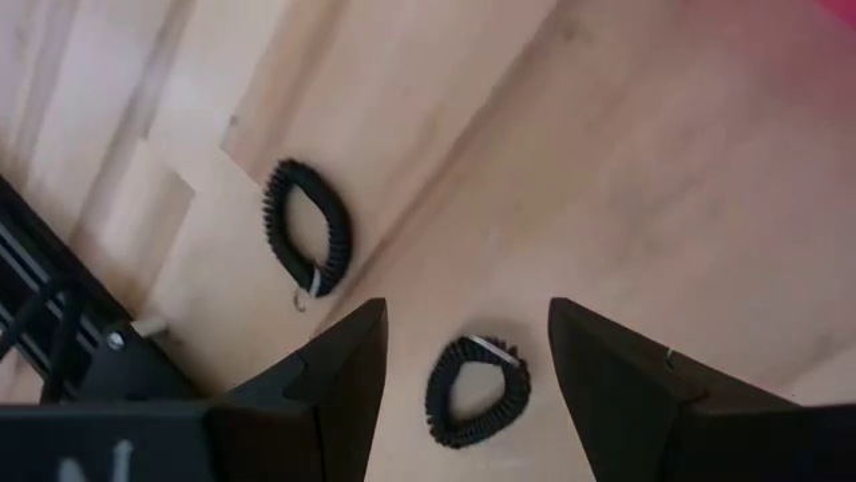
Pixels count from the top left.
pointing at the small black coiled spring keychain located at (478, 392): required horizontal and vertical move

0.009 m right, then 0.064 m down

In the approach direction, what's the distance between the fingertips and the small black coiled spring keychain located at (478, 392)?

0.052 m

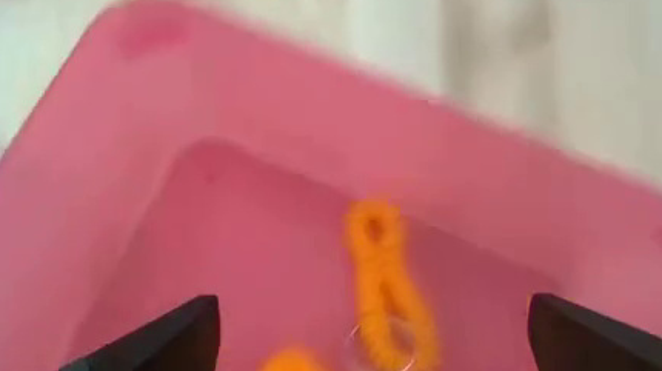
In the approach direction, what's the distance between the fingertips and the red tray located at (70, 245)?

0.076 m

